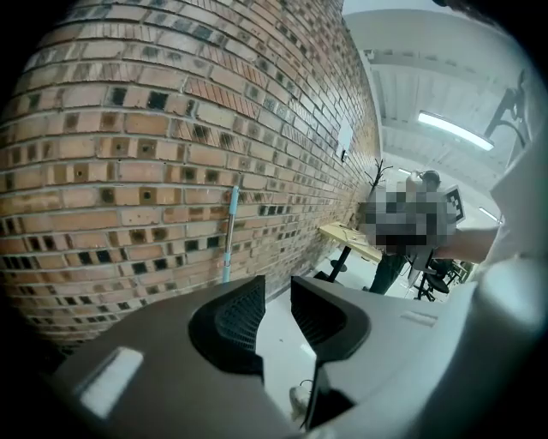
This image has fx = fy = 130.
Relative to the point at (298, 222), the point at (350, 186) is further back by 62.1 centimetres.
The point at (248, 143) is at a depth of 40.5 centimetres.
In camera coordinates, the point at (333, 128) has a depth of 71.7 centimetres.
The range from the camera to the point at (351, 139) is 99.0 centimetres.
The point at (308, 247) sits 122.9 centimetres from the camera.
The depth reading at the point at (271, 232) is 70.3 centimetres.
